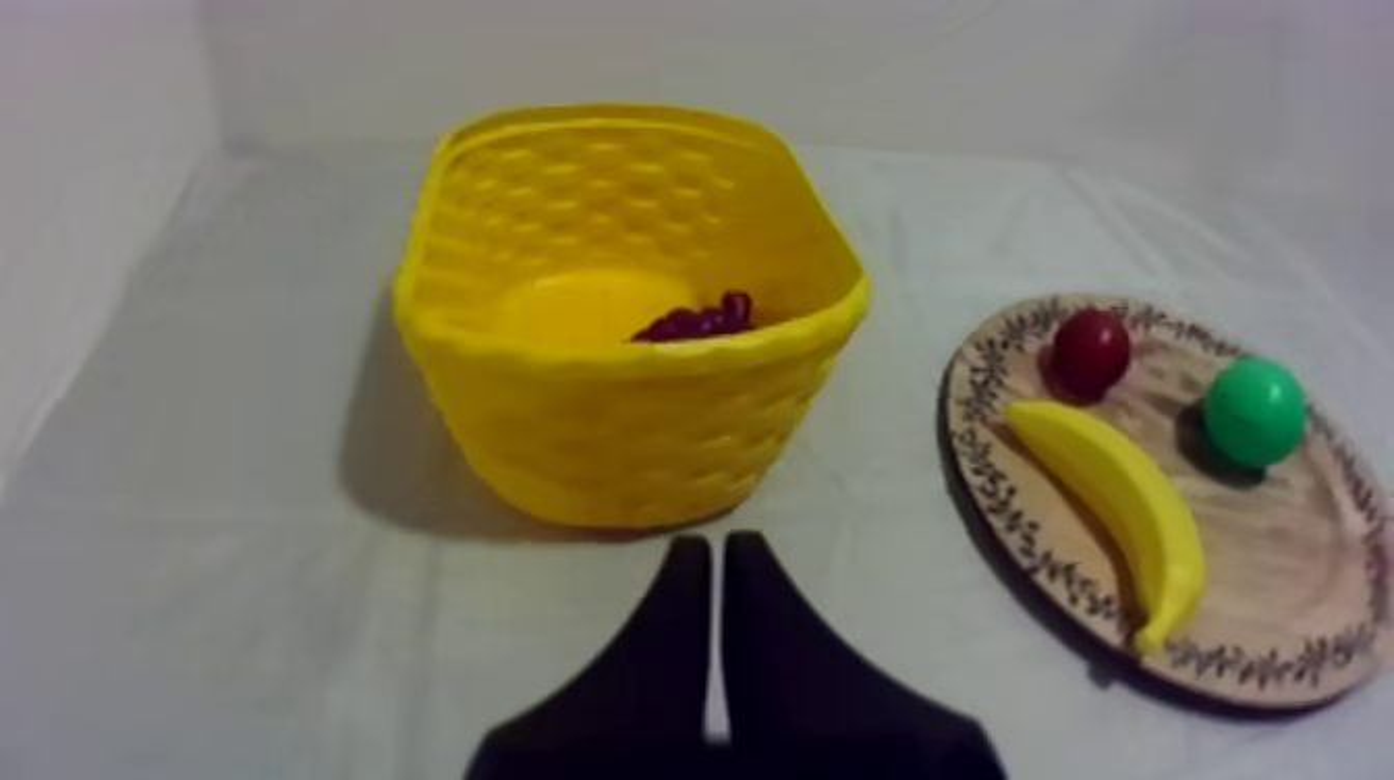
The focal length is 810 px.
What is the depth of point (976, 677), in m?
0.309
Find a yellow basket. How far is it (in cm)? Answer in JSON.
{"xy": [621, 426], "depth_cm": 29.2}
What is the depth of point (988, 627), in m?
0.328
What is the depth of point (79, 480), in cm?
33.9
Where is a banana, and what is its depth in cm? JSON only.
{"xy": [1121, 509], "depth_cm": 35.3}
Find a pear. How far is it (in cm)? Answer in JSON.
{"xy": [1256, 409], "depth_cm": 37.5}
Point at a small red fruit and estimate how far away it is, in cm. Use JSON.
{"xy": [1090, 349], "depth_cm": 42.6}
